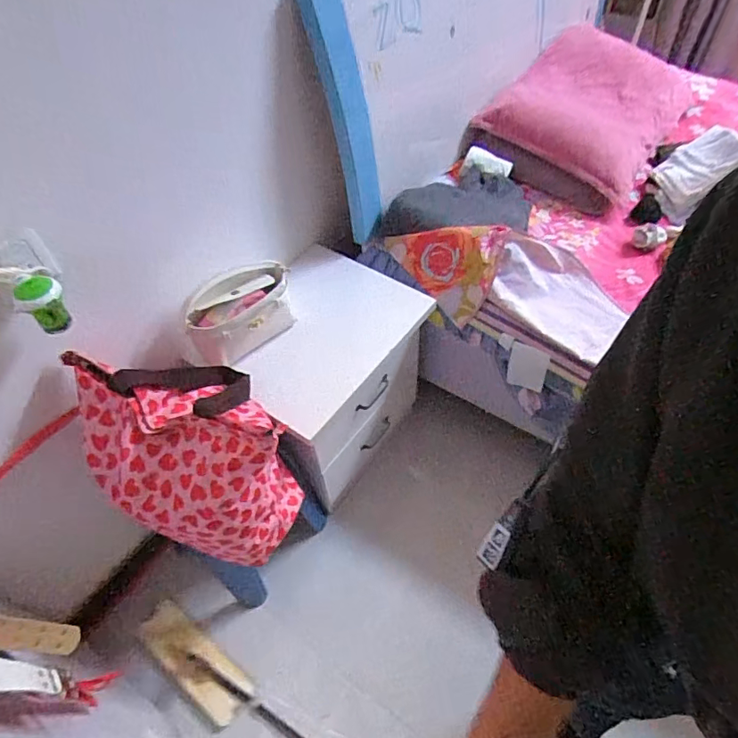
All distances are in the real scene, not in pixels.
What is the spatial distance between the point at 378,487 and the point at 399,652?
0.40 meters

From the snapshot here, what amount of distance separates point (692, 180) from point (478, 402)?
77.6 centimetres

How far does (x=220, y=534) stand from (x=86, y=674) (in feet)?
1.82

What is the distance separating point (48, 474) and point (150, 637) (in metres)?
0.43

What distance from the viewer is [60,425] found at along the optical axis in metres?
0.89

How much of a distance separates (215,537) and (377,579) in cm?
59.8

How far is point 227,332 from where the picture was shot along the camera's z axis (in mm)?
979

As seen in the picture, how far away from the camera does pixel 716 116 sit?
5.327ft

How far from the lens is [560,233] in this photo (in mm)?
1307

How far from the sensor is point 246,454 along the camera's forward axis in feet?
2.42

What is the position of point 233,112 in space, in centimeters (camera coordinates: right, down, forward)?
(-29.5, -55.8, 114.9)

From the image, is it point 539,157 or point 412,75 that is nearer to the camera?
point 412,75

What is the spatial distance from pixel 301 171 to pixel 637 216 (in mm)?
918

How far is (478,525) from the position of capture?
1.34 meters

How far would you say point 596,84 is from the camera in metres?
1.51

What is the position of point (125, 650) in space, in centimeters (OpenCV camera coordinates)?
(-53.0, 61.4, 109.9)

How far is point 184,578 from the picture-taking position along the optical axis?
1203 millimetres

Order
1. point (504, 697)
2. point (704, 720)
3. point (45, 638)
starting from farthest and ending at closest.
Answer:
point (45, 638) → point (504, 697) → point (704, 720)

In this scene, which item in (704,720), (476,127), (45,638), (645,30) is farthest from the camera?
(645,30)

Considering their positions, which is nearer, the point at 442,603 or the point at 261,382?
the point at 261,382

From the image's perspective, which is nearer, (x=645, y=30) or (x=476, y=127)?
(x=476, y=127)

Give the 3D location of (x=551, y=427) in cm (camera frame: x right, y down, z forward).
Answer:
(44.1, 14.2, 122.0)

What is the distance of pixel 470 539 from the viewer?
133.4 centimetres
